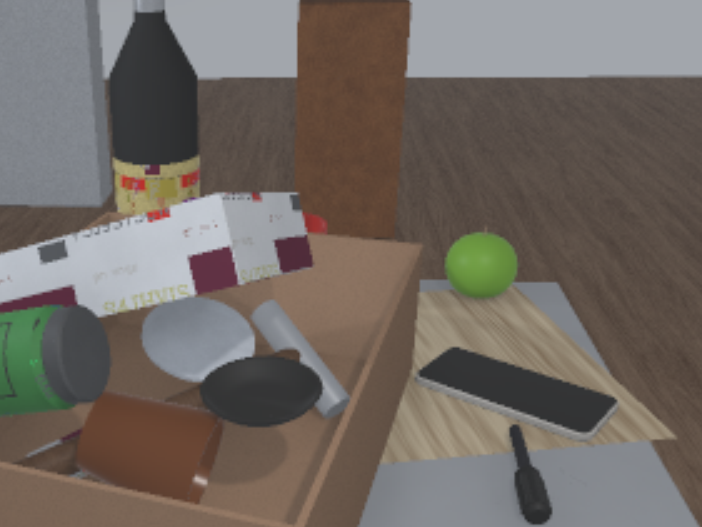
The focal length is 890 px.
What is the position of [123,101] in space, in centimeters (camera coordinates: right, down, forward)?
(-21.8, -15.7, 84.4)

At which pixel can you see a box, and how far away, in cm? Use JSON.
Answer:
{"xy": [156, 256], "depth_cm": 58.3}

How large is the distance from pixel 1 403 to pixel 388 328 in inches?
10.68

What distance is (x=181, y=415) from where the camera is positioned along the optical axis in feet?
1.888

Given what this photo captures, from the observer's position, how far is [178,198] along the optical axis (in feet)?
2.908

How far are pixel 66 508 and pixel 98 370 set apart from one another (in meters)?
0.144

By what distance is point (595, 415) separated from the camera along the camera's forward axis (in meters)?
0.755

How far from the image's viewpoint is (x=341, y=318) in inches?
32.39

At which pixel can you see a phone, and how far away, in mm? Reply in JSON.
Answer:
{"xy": [518, 393], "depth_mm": 781}

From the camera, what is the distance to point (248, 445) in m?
0.690

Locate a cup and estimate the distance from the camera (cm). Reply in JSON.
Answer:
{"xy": [151, 445], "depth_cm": 55.9}

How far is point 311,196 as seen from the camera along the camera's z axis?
279.0 centimetres

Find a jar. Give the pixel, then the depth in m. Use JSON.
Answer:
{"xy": [28, 360], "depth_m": 0.542}

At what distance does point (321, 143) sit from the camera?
8.952ft

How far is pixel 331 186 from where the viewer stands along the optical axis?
9.121ft

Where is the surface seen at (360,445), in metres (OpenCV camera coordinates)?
(0.006, 0.118, 0.578)
